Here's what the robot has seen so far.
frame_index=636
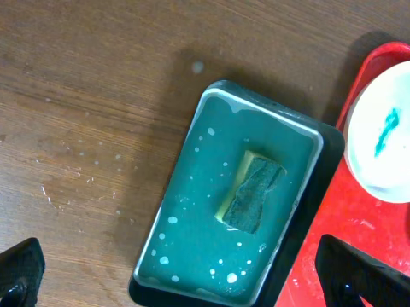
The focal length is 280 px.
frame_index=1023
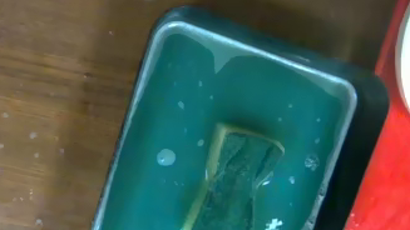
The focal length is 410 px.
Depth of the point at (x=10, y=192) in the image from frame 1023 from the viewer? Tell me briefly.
Looks like 29.6 centimetres.

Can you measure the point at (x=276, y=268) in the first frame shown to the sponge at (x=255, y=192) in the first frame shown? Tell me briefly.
About 11.2 centimetres, straight-line.

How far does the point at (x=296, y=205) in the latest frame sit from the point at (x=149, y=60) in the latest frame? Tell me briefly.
My estimate is 17.1 centimetres.

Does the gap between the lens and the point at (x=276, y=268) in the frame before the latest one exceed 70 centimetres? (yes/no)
No.

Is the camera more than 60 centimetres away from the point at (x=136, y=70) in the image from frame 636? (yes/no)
No.

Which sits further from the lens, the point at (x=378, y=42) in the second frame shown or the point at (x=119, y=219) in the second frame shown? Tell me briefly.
Probably the point at (x=378, y=42) in the second frame shown.

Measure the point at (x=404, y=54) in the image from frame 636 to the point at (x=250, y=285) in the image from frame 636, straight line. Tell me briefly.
About 37.1 centimetres.

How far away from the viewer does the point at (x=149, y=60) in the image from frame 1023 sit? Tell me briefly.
30.5 centimetres.

